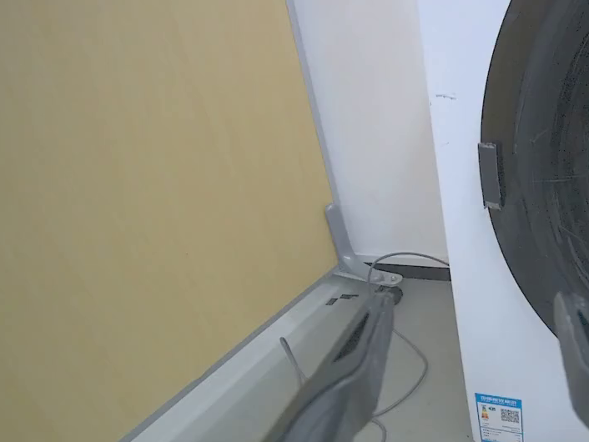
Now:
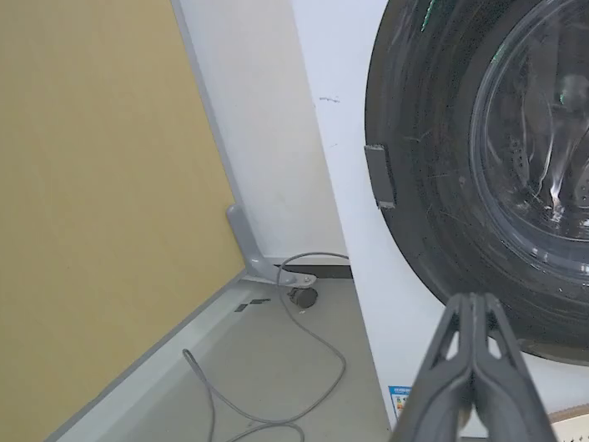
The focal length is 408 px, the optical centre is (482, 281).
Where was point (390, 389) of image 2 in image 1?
[477, 396]
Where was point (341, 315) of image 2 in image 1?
[425, 316]
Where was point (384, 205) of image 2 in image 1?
[490, 206]
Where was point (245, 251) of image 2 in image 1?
[339, 248]
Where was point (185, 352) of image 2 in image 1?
[281, 339]
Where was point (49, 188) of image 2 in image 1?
[177, 182]
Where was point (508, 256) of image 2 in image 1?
out of view
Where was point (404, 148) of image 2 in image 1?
[519, 146]
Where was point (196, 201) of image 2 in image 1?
[300, 198]
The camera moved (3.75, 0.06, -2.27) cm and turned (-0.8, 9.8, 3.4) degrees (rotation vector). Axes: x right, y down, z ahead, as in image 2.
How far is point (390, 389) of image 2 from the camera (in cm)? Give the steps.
Match in image 1: (477, 396)
Lens distortion: small
Without the rotation = (477, 396) rotated by (0.8, -9.8, -3.4) degrees = (413, 394)
Disparity in x = 413 - 390 = 23 px
Pixels from centre = 413 - 482 = -69 px
Depth = (focal length × move right - pixels from centre × move ahead) / disparity = (408 × 3.75 - (-69) × (-2.27)) / 23 = (1530 - 156.63) / 23 = 1373.37 / 23 = 59.7 cm
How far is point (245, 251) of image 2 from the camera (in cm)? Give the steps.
Match in image 1: (339, 248)
Lens distortion: small
Without the rotation = (339, 248) rotated by (0.8, -9.8, -3.4) degrees = (252, 251)
Disparity in x = 252 - 245 = 7 px, too small to triangulate
Estimated depth ≈ 107.7 cm
